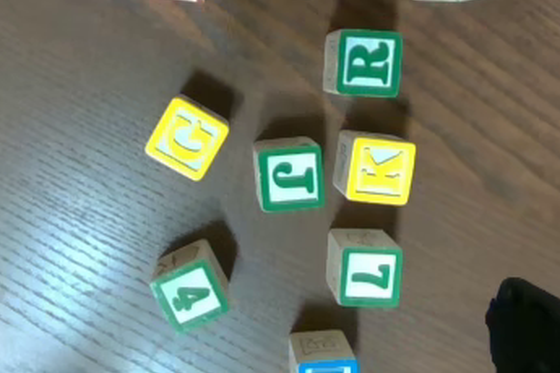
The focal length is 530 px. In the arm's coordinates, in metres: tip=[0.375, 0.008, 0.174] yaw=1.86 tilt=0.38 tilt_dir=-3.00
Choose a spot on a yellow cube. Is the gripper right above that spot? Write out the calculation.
Yellow cube: pixel (189, 137)
Spot straight below the gripper: (210, 170)
Error right in the image ~ -0.010 m
Error up in the image ~ 0.016 m
Image right, in the arm's axes = (cos(yaw), sin(yaw)) = (cos(1.86), sin(1.86)) = (-0.285, 0.958)
Image up, in the arm's axes = (-sin(yaw), cos(yaw)) = (-0.958, -0.285)
Move = error right * image right + error up * image up = -0.010 * (-0.285, 0.958) + 0.016 * (-0.958, -0.285) = (-0.012, -0.014) m
New position = tip + move = (0.375, 0.008) + (-0.012, -0.014) = (0.363, -0.006) m
Distance to move = sqrt((-0.012)**2 + (-0.014)**2) = 0.018 m
Lined up (within 0.02 m)? 0.018 < 0.02, so yes
